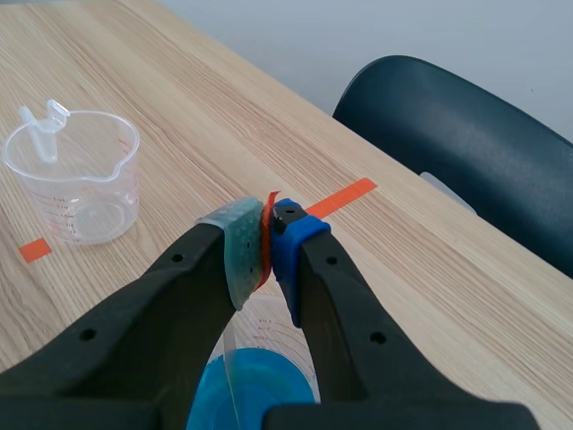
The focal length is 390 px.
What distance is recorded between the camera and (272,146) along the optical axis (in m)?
0.480

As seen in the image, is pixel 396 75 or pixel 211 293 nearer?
pixel 211 293

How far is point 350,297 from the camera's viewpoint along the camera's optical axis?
2.98 inches

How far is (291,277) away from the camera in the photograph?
0.106 meters

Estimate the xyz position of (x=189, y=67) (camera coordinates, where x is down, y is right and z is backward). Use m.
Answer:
(-0.225, -0.147, -0.588)

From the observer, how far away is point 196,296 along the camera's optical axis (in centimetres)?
9.1

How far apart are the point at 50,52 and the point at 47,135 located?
0.333m

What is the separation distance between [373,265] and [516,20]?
42.9cm

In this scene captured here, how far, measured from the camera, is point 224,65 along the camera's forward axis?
60.9cm

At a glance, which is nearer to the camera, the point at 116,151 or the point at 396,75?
the point at 116,151

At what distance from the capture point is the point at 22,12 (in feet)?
2.089

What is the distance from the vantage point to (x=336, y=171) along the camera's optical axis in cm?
46.2

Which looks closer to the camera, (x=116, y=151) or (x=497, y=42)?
(x=116, y=151)

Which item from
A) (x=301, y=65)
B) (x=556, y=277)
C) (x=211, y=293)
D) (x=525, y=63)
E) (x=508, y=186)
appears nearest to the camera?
(x=211, y=293)

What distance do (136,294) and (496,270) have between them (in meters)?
0.399

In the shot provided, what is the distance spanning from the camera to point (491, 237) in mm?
421

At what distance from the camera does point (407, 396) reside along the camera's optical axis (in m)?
0.054

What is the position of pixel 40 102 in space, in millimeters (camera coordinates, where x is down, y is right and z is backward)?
(-139, -302, -479)

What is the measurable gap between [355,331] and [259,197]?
352 mm

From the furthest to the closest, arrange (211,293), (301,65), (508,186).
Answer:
(301,65) > (508,186) > (211,293)

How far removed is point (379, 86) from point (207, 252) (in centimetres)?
52.9

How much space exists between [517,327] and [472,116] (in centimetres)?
27.9

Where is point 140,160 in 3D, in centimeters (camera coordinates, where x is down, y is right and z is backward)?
(-6.1, -16.1, -43.2)
